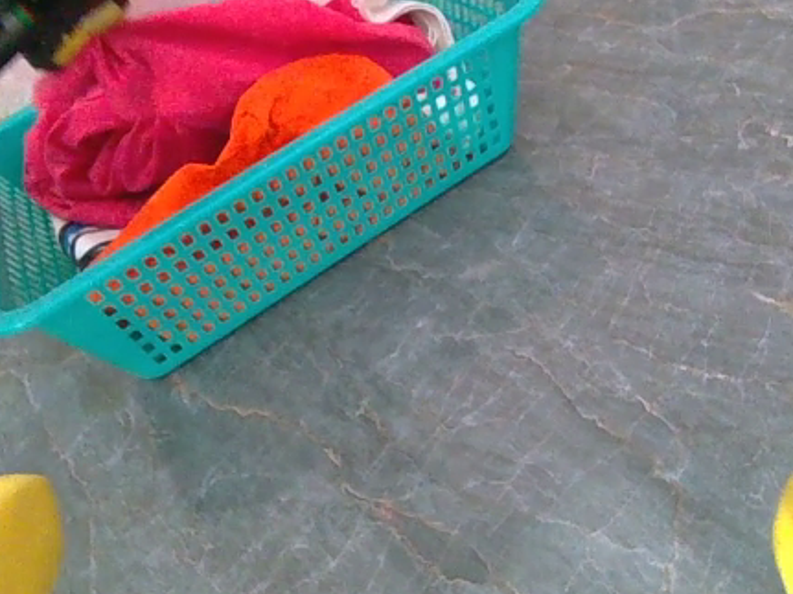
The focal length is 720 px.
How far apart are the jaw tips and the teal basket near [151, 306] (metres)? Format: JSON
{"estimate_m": 0.320}
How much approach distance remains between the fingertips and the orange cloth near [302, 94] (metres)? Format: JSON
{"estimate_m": 0.310}
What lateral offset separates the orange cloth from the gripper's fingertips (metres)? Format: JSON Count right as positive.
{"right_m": -0.060}
